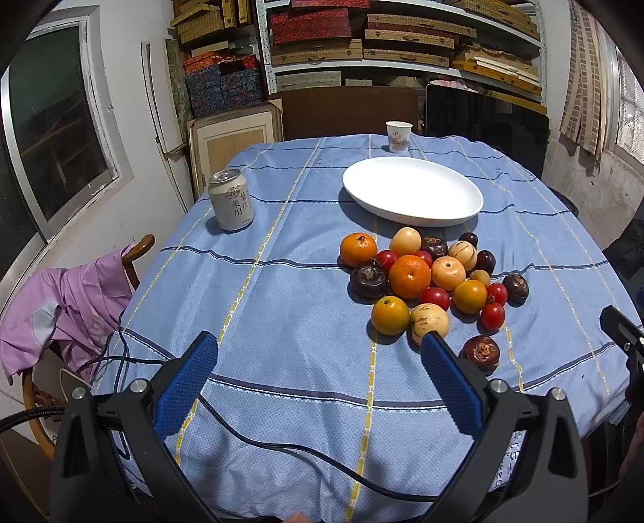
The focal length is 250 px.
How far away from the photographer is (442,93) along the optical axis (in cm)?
102.1

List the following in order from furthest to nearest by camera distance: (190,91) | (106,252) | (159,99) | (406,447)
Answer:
(190,91) > (159,99) > (106,252) > (406,447)

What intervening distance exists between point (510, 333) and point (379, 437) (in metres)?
0.182

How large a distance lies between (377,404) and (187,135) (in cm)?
178.9

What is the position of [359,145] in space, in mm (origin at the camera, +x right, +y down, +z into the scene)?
(122, -359, 672)

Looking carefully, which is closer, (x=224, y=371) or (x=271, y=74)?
(x=224, y=371)

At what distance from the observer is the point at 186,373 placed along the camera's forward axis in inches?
3.02

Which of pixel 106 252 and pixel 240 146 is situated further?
pixel 240 146

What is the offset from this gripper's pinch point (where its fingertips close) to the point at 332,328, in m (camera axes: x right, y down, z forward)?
(0.014, 0.029, 0.115)

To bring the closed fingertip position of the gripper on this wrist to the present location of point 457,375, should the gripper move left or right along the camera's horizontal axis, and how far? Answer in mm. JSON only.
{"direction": "right", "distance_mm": 50}

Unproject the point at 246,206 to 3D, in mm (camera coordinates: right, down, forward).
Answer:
(-115, -94, 375)

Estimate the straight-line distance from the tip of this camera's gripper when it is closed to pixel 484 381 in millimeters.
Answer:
87

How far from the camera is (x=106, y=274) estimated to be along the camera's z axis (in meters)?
0.498

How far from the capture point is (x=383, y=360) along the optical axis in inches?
8.39

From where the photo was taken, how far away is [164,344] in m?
0.232

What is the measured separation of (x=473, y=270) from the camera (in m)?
0.277

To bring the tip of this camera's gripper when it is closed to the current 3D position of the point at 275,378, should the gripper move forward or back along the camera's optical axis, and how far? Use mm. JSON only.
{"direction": "forward", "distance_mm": 77}

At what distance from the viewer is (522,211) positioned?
37.4 cm

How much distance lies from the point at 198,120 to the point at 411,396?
177.9 centimetres

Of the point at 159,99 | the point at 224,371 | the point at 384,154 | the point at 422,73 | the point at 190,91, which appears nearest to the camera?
the point at 224,371

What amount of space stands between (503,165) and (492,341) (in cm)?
63.1

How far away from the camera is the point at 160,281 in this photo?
307 mm

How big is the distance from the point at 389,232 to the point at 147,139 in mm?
1464

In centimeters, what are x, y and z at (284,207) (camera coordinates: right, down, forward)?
(-6.0, -10.3, 42.8)

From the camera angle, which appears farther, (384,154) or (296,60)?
(296,60)

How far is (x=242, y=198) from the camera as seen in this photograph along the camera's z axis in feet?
1.190

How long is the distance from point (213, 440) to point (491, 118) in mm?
1789
